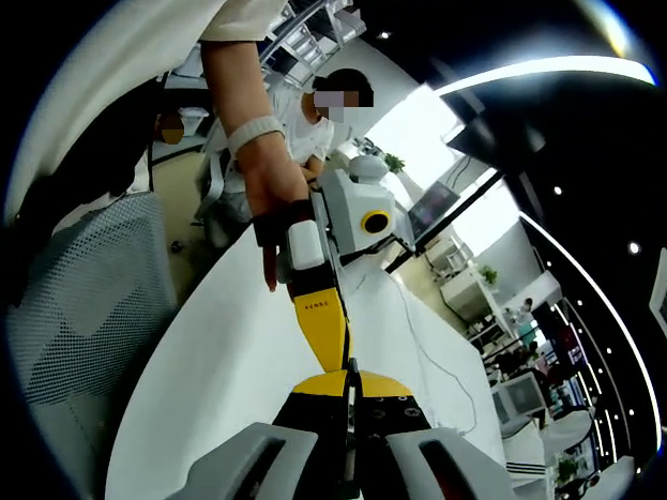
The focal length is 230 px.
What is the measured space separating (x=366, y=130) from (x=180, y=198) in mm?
3901

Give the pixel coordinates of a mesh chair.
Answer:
(79, 281)

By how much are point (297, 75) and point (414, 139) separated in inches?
102.52

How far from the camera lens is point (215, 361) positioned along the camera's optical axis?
23.2 cm

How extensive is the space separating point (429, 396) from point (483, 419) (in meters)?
0.421

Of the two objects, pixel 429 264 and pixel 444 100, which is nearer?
pixel 444 100

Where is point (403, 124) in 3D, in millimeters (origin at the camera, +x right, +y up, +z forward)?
(1348, 2534, 3899)

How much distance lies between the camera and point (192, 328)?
0.238 metres

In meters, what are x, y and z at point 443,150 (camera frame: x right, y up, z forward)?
(2.224, 2.087, 3.952)

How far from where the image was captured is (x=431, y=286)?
391.3cm

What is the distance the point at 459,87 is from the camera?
2.106 metres

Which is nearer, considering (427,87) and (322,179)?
(322,179)

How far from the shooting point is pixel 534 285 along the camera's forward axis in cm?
398.4

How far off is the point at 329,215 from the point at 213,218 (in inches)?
33.79

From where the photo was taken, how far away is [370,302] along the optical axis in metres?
0.564

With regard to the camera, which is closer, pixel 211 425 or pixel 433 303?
pixel 211 425

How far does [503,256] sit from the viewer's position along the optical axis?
14.220 ft

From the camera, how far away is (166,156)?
1.268 metres
